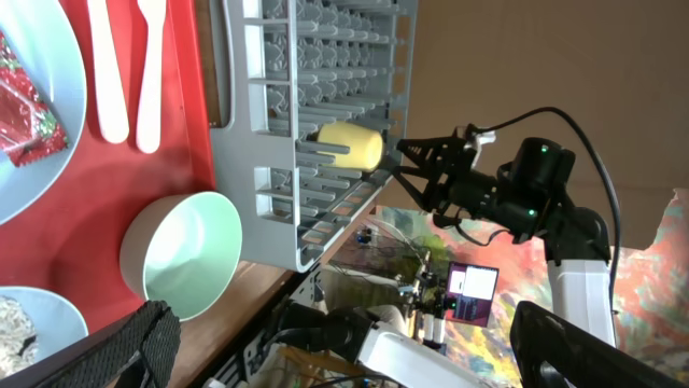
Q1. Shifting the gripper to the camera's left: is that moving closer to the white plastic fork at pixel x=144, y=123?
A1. yes

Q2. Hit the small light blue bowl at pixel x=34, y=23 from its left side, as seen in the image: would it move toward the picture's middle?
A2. yes

